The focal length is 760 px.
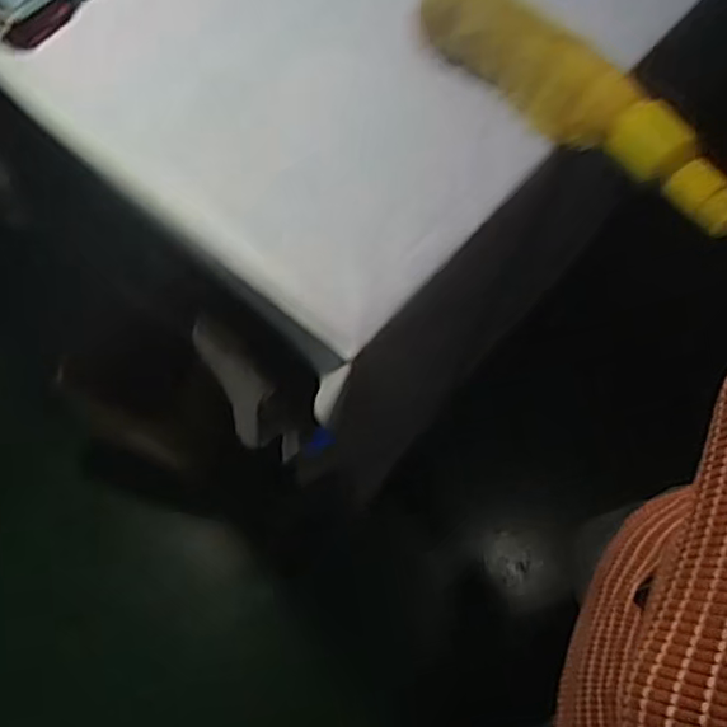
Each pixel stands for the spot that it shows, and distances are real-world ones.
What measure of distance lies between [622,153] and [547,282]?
0.922 ft

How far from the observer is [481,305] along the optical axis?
1066mm

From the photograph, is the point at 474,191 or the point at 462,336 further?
the point at 462,336

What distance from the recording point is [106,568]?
57.69 inches

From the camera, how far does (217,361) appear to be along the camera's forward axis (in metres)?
1.15

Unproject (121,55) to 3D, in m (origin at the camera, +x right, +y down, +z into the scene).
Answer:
(-0.296, -0.377, 0.943)

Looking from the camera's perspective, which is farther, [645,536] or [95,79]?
[95,79]

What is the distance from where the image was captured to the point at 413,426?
1.14 metres

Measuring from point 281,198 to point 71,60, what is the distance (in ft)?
1.08

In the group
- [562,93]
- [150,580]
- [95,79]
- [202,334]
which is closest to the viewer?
[562,93]

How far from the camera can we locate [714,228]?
75.5 centimetres

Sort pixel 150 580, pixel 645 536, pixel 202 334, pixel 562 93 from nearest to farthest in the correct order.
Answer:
pixel 645 536
pixel 562 93
pixel 202 334
pixel 150 580

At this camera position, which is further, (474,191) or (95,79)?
(95,79)

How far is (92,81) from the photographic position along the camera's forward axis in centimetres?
92.1

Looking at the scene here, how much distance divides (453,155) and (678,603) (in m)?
0.66

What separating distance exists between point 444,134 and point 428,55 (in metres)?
0.10

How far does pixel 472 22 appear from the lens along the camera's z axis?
2.794 ft

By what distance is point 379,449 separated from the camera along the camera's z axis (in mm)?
1135

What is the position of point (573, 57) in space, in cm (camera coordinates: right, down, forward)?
(22.6, -32.8, 82.9)

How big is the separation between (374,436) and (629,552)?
641mm

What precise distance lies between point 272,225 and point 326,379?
17.8 centimetres

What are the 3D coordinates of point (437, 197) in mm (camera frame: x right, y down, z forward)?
(81, -179, 831)

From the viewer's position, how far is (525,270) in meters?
1.04
